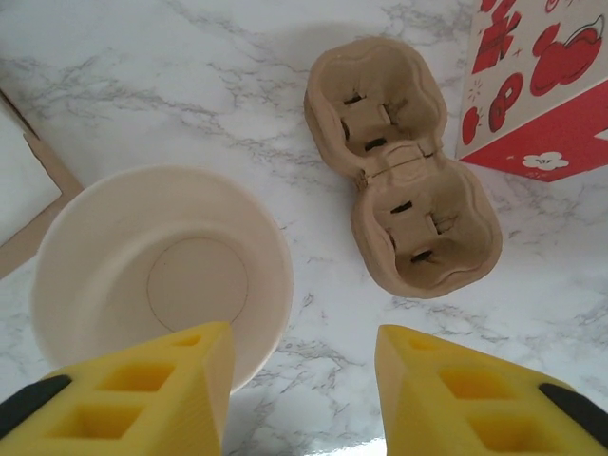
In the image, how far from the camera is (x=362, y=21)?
398mm

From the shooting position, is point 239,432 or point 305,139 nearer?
point 239,432

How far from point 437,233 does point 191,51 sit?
0.970ft

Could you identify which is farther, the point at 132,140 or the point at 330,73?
the point at 132,140

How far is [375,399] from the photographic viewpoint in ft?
1.118

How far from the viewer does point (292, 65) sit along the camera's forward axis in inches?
14.96

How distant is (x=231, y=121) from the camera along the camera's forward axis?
363 mm

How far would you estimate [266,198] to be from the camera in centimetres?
35.6

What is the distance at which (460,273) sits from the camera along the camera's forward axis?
11.37 inches

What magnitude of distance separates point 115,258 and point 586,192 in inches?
18.25

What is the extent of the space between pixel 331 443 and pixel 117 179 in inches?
11.98

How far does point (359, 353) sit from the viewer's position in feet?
1.132

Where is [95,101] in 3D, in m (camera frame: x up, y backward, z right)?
(0.118, -0.349, -0.196)

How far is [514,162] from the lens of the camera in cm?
35.8

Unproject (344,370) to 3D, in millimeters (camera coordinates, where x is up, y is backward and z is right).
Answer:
(-132, -341, 38)

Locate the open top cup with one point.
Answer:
(161, 275)

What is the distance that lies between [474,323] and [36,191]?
410mm

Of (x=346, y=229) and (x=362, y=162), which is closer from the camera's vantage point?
(x=362, y=162)
